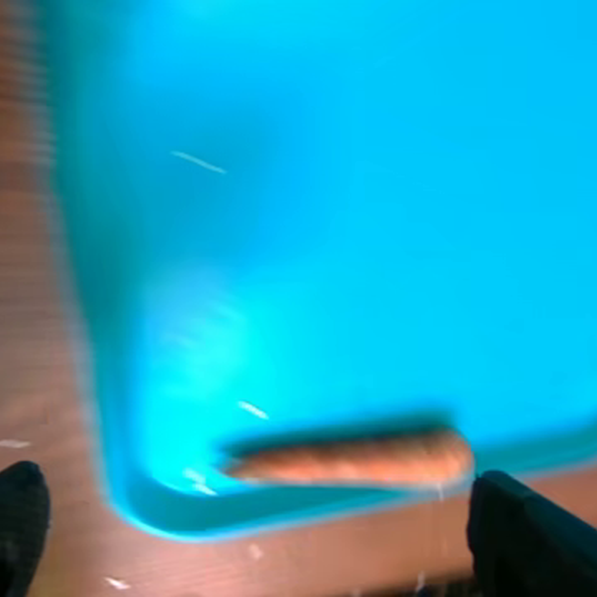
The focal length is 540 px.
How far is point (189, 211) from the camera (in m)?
0.181
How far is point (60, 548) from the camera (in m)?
0.254
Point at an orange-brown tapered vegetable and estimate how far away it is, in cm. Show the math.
Location: (422, 458)
Edge pixels: (242, 479), (471, 453)
Size in pixels = √((471 − 242)² + (479 − 453)²) = 230 px
Physical size ≈ 11.0 cm
Depth = focal length × physical size ÷ size in pixels = 540 × 11.0 ÷ 230 = 25.8 cm
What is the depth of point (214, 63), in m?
0.160
